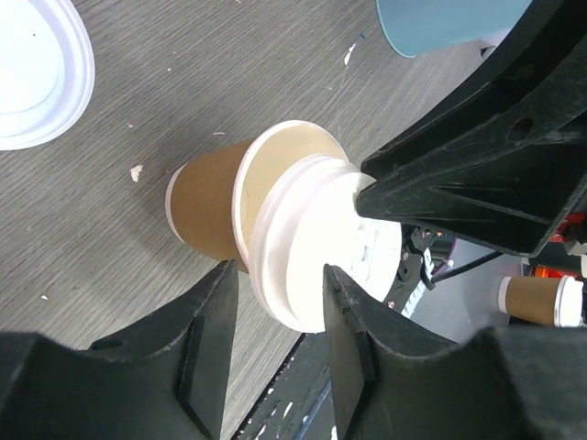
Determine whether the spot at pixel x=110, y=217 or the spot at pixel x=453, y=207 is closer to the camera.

the spot at pixel x=453, y=207

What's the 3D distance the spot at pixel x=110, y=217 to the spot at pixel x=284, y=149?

0.111 m

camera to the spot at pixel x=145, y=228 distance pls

0.237 m

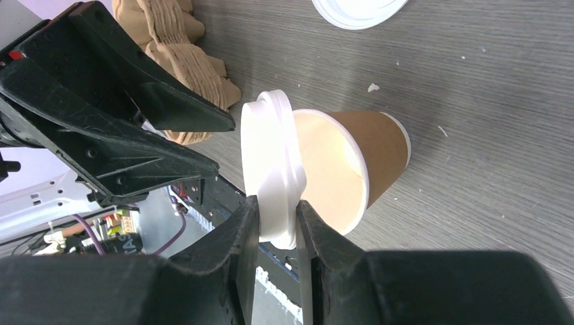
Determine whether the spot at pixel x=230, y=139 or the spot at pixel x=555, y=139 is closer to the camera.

the spot at pixel x=555, y=139

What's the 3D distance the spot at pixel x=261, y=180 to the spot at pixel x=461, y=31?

0.168 m

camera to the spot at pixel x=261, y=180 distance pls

0.127 m

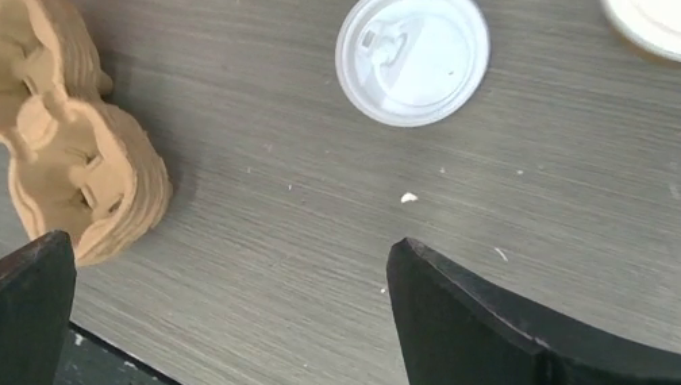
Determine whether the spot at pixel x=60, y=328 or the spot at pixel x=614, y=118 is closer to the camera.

the spot at pixel x=60, y=328

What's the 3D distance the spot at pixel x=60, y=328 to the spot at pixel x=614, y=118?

0.326 m

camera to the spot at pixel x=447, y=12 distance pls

0.375 m

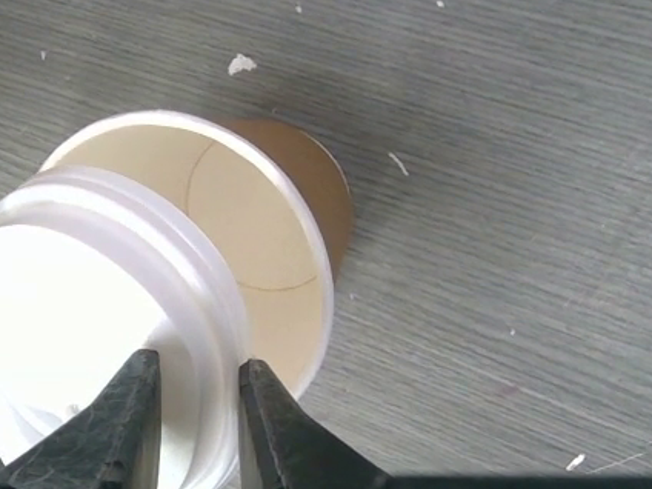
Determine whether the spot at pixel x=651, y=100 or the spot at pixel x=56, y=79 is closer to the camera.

the spot at pixel x=651, y=100

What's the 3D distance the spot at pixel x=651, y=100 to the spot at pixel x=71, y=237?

0.172 m

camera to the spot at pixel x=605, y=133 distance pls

0.219 m

